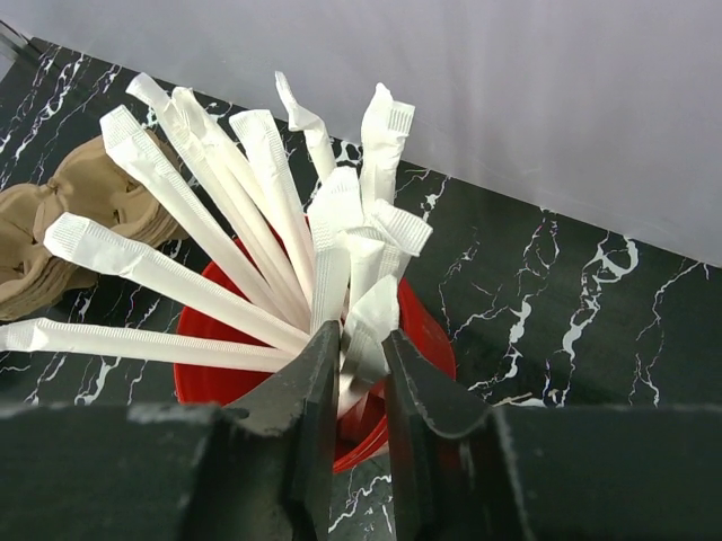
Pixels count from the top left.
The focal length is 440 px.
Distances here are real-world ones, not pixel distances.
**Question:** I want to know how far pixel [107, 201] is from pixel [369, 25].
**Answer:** Roughly 29.3 centimetres in a straight line.

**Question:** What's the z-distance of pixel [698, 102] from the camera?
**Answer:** Depth: 17.4 centimetres.

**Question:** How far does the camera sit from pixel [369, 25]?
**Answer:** 22.7 centimetres from the camera.

